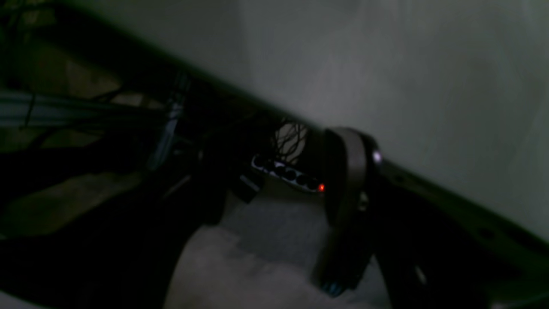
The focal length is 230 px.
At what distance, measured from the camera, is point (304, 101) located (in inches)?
6.37

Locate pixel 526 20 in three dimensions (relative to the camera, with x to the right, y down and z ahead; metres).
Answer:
(0.160, -0.088, 0.147)

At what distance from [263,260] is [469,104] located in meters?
1.001

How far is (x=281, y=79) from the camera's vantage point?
0.532ft

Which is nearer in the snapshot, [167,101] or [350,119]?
[350,119]

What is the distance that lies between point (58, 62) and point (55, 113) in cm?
88.7

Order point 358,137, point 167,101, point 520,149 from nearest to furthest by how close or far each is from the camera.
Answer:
point 358,137
point 520,149
point 167,101

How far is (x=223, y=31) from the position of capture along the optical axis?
16.3cm

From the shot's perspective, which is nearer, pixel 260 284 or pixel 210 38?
pixel 210 38

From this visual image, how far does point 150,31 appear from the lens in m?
0.168

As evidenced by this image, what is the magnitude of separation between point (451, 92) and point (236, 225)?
959mm

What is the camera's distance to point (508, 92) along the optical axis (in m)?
0.150

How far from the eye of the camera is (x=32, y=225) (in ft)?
3.285

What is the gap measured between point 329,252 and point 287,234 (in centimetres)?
19.0

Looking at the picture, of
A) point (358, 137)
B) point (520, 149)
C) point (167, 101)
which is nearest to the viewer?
point (358, 137)

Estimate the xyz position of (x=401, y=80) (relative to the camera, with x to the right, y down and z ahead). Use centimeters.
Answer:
(8.2, -5.1, 15.6)

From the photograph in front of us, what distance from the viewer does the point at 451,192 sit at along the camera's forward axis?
0.518 ft

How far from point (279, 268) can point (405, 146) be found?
3.222 ft

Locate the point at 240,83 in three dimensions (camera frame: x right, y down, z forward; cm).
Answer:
(-2.7, -5.2, 16.5)

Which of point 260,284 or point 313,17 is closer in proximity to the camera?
point 313,17

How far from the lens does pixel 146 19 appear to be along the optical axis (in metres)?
0.168

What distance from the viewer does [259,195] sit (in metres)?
0.982

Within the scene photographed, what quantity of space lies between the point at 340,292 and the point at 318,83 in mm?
1055
